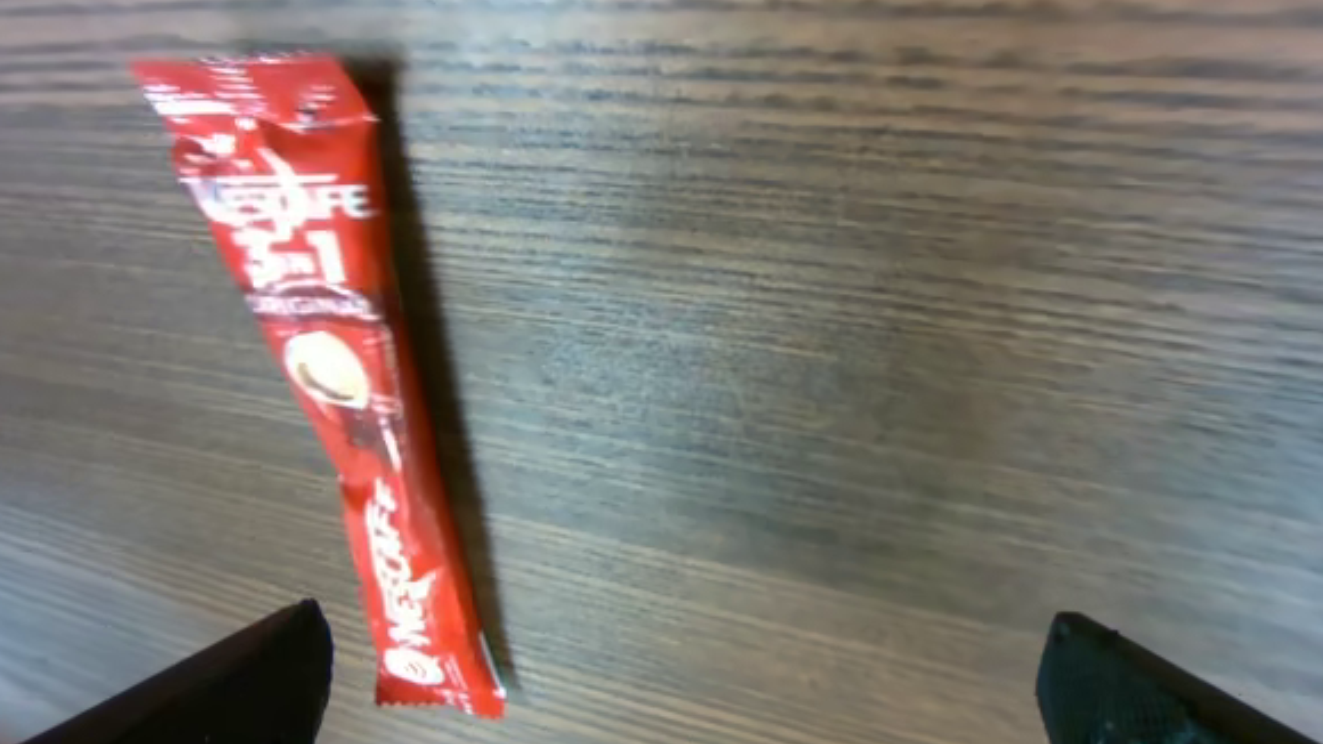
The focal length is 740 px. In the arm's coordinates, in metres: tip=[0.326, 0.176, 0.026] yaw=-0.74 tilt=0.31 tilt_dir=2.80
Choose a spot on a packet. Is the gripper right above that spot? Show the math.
Packet: at (268, 117)
Going straight down, the gripper lands at: (749, 467)
Offset right in the picture ≈ -0.073 m
Offset up in the picture ≈ 0.056 m
Picture right, in the arm's axes = (cos(yaw), sin(yaw)) = (cos(-0.74), sin(-0.74)) = (0.738, -0.674)
Picture up, in the arm's axes = (-sin(yaw), cos(yaw)) = (0.674, 0.738)
Move = offset right × picture right + offset up × picture up = -0.073 × (0.738, -0.674) + 0.056 × (0.674, 0.738) = (-0.016, 0.091) m
Goal = tip + move = (0.326, 0.176) + (-0.016, 0.091) = (0.310, 0.267) m
Distance to move = √((-0.016)² + 0.091²) = 0.092 m
Lined up (within 0.02 m)? 0.092 ≥ 0.02, so no
